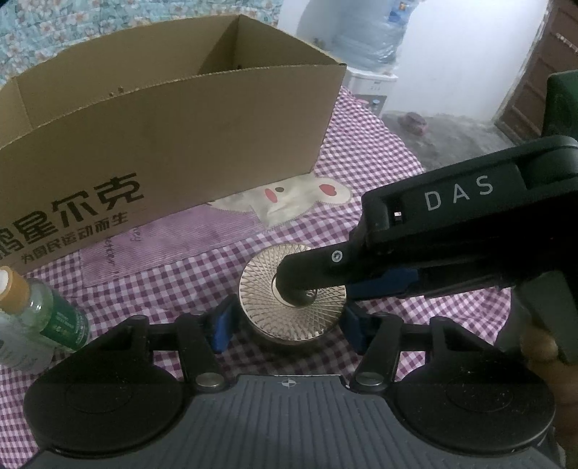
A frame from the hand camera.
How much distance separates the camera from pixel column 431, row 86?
~1306 mm.
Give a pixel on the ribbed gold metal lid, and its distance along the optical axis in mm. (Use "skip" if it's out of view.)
column 285, row 307, 125 mm
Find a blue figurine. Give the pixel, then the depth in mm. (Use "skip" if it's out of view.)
skip
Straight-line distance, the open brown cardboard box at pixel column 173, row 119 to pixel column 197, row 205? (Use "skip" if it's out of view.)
~83 mm.
